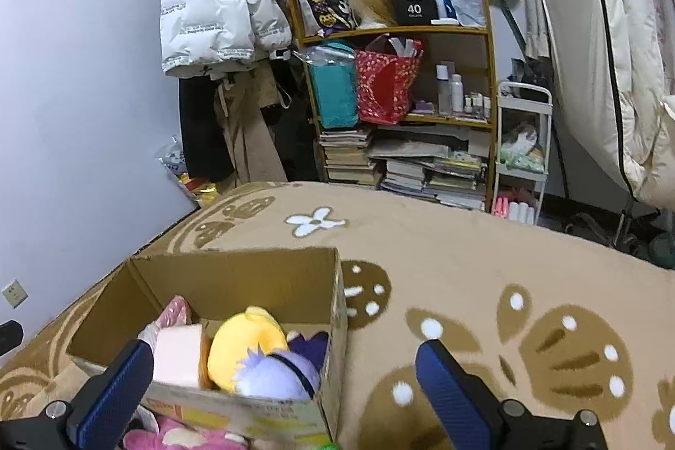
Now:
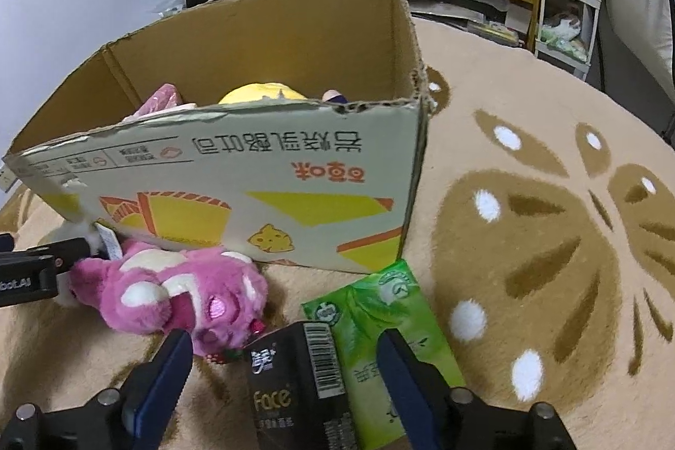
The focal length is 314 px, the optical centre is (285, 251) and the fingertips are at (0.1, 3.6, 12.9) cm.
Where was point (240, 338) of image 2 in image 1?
out of view
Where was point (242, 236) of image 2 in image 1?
[237, 427]
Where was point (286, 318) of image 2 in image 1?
out of view
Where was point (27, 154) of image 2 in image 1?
[88, 365]
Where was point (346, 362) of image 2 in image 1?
out of view
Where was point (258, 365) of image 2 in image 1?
out of view
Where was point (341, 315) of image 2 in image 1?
out of view
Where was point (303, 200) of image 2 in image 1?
[270, 422]
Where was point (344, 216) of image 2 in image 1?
[293, 427]
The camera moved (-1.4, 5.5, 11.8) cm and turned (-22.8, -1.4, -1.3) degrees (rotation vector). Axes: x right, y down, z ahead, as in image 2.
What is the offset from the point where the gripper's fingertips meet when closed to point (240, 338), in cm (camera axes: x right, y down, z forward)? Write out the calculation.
Same point in image 1: out of view, so can't triangulate
Depth by eye ~ 14.1 cm
Right of the camera = (x - centre x) * depth / focal length = (240 - 285) * 14.1 / 314 = -2.0 cm
Down from the camera = (y - centre y) * depth / focal length = (338 - 251) * 14.1 / 314 = 3.9 cm
Offset = (right, down, depth) - fingertips = (-2.0, 3.9, 14.1) - (0.1, 3.6, 12.9) = (-2.1, 0.3, 1.2) cm
Would the fingertips close on that exact spot? maybe
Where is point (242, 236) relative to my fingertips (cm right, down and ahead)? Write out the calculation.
Same point in image 1: (237, 427)
Lens distortion: too large to triangulate
Depth by eye ~ 16.0 cm
Right of the camera = (x - centre x) * depth / focal length = (242 - 285) * 16.0 / 314 = -2.2 cm
Down from the camera = (y - centre y) * depth / focal length = (236 - 251) * 16.0 / 314 = -0.8 cm
Offset = (right, down, depth) - fingertips = (-2.2, -0.8, 16.0) - (0.1, 3.6, 12.9) = (-2.3, -4.4, 3.1) cm
Would the fingertips close on that exact spot? no
